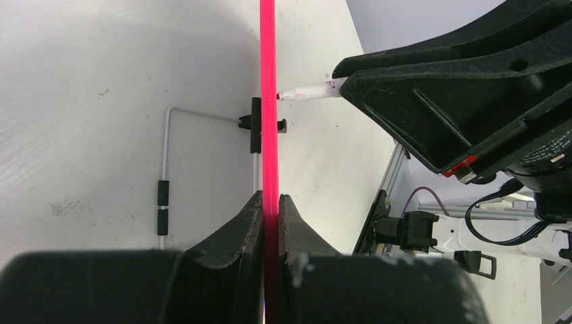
Out of pixel (19, 145) and pixel (219, 260), the one further from the camera is pixel (19, 145).
Measured in 3D, the distance from pixel (330, 146) to pixel (49, 237) is 17.2in.
Pixel (452, 186) is at a depth of 34.4in.
Of pixel (49, 237) and pixel (330, 146), the camera is closer to pixel (49, 237).
Pixel (392, 67) and pixel (433, 34) differ in depth, and the closer of them is pixel (392, 67).
